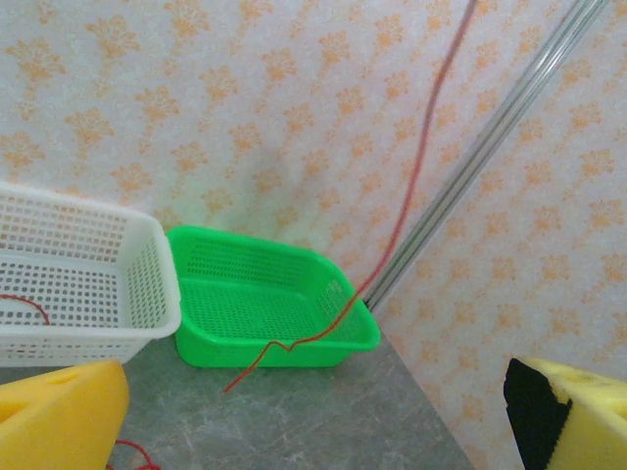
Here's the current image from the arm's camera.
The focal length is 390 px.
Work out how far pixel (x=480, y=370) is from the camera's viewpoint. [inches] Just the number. 30.0
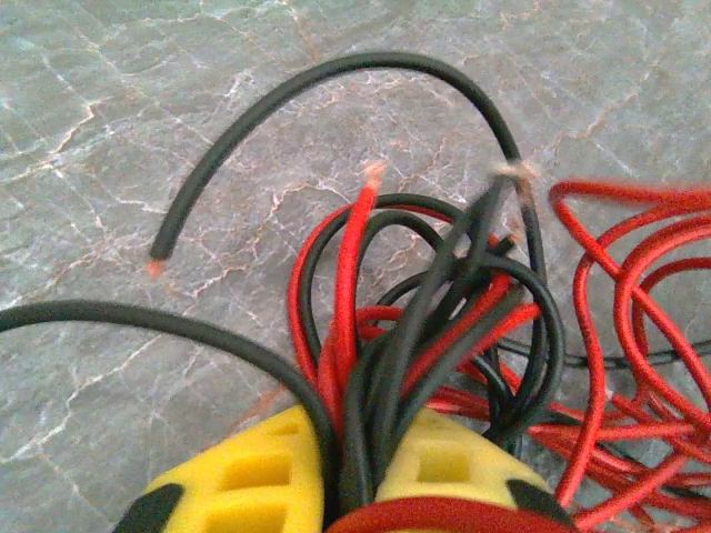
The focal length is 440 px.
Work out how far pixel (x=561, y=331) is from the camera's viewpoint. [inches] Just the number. 3.4
